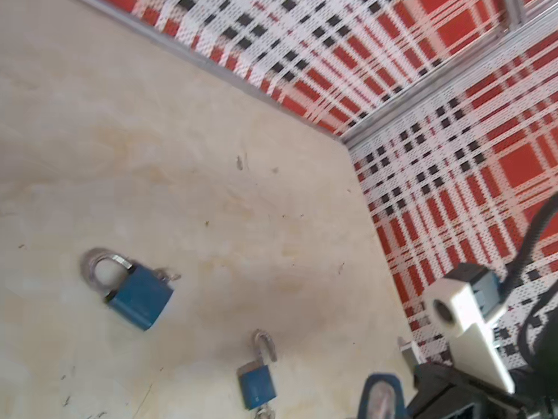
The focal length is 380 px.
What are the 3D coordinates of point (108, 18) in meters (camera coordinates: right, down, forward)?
(-0.194, -0.214, 0.538)

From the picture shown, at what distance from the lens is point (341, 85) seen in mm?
818

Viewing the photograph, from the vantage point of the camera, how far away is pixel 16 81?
413 mm

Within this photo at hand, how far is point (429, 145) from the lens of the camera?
0.838 metres

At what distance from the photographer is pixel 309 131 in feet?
2.627

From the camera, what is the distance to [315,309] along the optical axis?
0.563 metres

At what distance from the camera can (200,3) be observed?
619 mm

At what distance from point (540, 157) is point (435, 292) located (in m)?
0.611

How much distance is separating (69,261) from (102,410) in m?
0.115

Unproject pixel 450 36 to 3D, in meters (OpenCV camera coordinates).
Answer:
(0.354, -0.335, 0.738)

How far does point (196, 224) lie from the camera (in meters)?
0.482

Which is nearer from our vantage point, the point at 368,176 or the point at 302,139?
the point at 302,139

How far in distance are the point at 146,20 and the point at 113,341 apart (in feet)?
1.426

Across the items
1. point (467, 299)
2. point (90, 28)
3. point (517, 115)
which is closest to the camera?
point (467, 299)

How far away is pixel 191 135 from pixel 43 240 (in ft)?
0.737

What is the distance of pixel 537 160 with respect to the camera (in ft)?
2.219

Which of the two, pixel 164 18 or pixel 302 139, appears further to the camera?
pixel 302 139

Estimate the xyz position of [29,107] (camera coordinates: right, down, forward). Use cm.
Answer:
(-21.0, -8.3, 40.9)

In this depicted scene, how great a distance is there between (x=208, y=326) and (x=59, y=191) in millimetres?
175

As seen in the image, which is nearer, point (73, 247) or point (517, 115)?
point (73, 247)

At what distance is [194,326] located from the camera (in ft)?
1.365

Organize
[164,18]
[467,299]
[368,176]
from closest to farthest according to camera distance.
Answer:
[467,299]
[164,18]
[368,176]

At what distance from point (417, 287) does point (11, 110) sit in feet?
2.370
